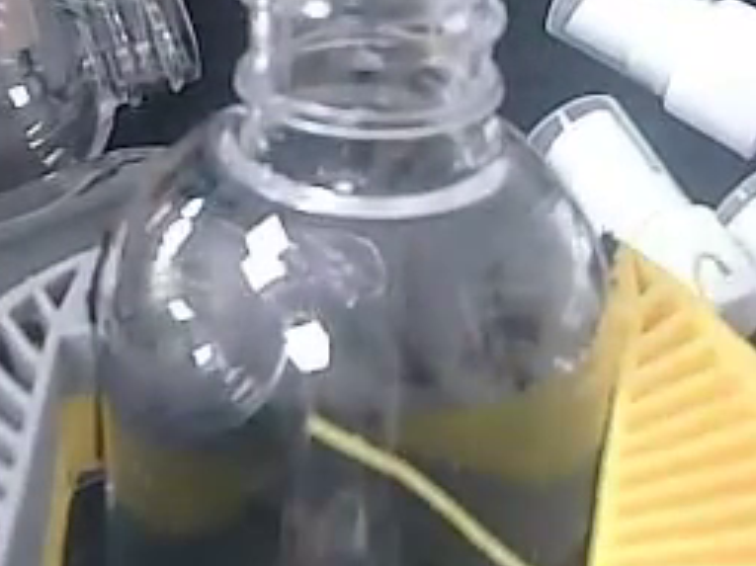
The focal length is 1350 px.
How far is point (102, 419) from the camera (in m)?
0.115
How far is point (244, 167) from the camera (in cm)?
11.0
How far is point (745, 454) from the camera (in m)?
0.102
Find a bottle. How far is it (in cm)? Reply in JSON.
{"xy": [357, 259], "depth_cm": 10.5}
